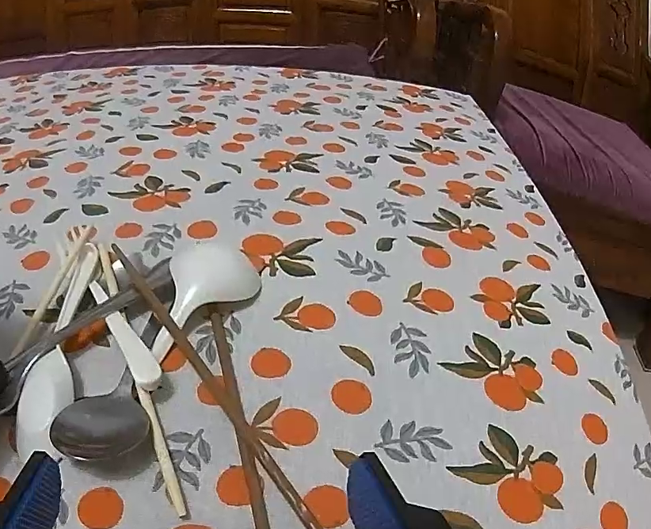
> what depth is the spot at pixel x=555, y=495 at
About 21.0 cm.
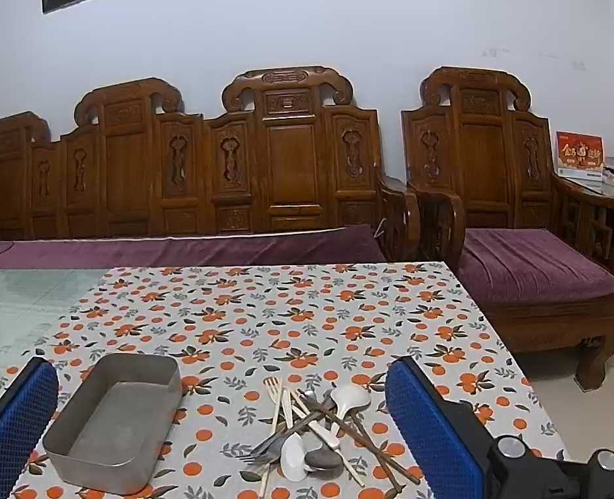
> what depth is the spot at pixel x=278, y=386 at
About 54.6 cm.
